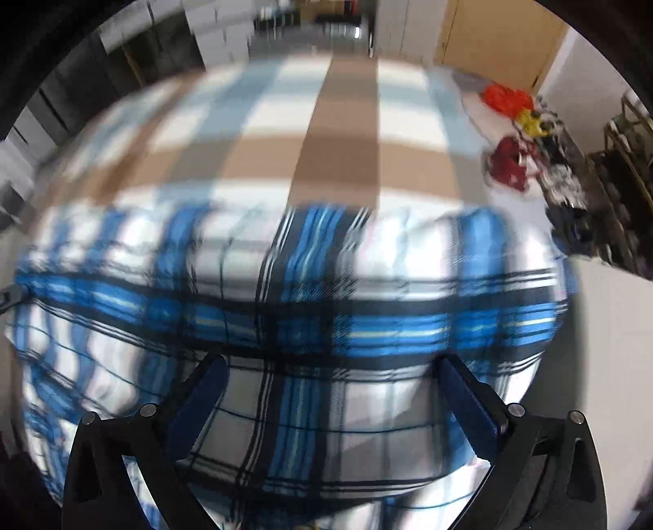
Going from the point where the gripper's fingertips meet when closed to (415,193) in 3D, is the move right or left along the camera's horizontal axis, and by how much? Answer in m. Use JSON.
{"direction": "right", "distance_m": 0.058}

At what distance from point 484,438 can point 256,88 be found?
343mm

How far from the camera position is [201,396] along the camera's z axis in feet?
0.268

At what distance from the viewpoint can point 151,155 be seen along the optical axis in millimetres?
183

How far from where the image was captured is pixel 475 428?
0.071 meters

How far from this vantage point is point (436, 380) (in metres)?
0.109

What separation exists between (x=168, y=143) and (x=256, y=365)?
0.234m

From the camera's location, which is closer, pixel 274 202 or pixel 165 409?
pixel 165 409

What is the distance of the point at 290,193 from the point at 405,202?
0.080 meters

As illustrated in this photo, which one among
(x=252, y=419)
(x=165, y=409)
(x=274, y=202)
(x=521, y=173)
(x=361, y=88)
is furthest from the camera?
(x=521, y=173)

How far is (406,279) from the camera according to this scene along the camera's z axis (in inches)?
4.29

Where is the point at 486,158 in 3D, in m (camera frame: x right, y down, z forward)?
(0.575, -0.459, 0.734)

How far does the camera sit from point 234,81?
22.4 cm

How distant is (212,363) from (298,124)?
0.199 m

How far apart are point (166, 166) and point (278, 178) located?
0.119 metres

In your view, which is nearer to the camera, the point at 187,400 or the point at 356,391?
the point at 187,400

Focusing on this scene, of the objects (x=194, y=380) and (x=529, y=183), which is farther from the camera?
(x=529, y=183)

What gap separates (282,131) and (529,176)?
2.890 feet

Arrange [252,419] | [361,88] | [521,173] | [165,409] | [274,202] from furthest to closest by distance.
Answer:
[521,173] > [361,88] > [274,202] > [252,419] > [165,409]

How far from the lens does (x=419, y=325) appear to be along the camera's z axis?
10.8 cm

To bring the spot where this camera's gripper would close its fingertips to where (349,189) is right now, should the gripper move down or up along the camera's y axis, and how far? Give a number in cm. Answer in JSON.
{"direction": "up", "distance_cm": 10.0}

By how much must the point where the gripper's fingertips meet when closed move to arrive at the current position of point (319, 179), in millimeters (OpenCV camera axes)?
(-11, -109, 41)

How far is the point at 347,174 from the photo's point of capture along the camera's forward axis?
172 millimetres

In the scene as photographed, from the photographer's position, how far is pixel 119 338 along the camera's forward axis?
116 mm

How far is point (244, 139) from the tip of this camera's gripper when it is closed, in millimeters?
187

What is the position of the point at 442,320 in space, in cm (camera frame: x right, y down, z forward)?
(5.0, 1.8, 10.8)

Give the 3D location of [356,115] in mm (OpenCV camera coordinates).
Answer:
(21, -152, 195)
